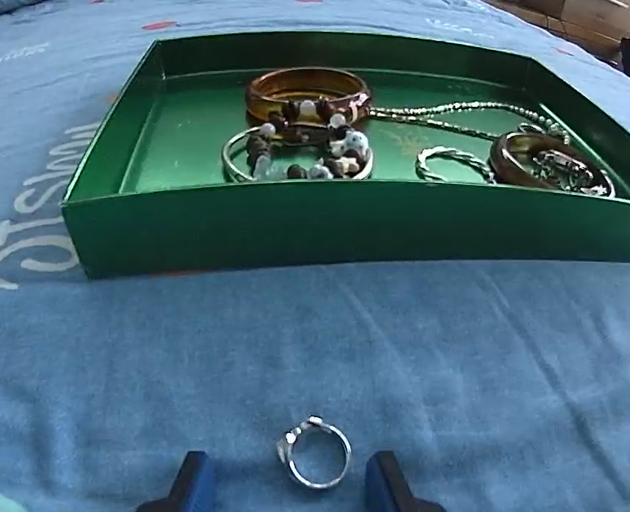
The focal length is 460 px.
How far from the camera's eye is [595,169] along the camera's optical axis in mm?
229

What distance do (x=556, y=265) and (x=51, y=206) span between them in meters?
0.23

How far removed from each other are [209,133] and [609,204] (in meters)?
0.20

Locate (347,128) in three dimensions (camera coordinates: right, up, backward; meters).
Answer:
(0.016, 0.063, -0.221)

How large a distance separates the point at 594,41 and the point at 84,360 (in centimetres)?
196.3

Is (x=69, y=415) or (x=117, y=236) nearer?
(x=69, y=415)

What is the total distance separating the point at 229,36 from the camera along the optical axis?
303mm

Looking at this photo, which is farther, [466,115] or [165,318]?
[466,115]

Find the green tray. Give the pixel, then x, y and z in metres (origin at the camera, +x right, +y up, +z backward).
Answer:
(372, 242), at (0.020, 0.005, -0.164)

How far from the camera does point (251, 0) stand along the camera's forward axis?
59.8 centimetres

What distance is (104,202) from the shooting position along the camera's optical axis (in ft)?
0.45

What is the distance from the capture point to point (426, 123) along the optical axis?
0.26 m

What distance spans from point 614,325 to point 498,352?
2.39 inches

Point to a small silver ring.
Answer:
[315, 462]

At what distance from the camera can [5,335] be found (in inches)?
5.38

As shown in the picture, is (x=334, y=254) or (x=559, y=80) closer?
(x=334, y=254)

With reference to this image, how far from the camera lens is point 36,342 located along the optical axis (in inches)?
5.34

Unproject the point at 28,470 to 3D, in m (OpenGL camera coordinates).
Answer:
(-0.084, -0.059, -0.104)

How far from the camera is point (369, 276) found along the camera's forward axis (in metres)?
0.16
